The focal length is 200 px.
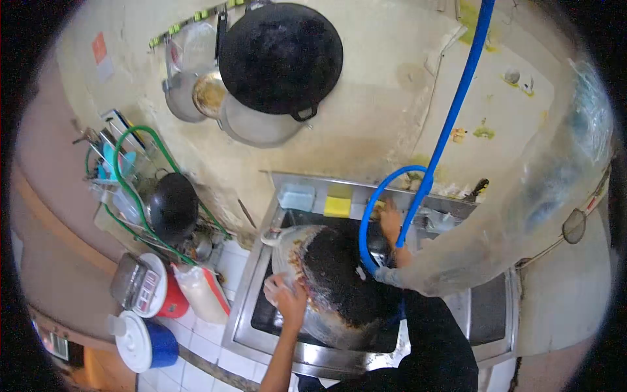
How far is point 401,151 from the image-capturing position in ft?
1.975

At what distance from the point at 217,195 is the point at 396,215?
0.999m

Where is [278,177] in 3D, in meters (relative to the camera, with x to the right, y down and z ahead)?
(-0.167, -0.107, 0.840)

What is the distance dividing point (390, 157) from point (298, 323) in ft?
1.876

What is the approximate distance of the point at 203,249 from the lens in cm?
128.1

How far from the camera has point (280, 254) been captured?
2.010 ft

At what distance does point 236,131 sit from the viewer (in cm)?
53.1

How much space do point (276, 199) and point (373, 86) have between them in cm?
56.9

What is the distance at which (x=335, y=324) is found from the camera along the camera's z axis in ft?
1.620

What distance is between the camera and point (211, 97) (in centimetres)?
43.1

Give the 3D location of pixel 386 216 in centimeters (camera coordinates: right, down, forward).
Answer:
(23.6, 4.6, 65.9)

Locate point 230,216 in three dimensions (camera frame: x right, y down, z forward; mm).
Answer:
(-628, 100, 1360)

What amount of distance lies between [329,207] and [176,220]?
0.874 meters

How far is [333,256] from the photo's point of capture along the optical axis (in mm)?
598

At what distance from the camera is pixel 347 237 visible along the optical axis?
671 mm

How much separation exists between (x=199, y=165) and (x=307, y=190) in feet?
1.842

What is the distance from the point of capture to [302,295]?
0.472 metres
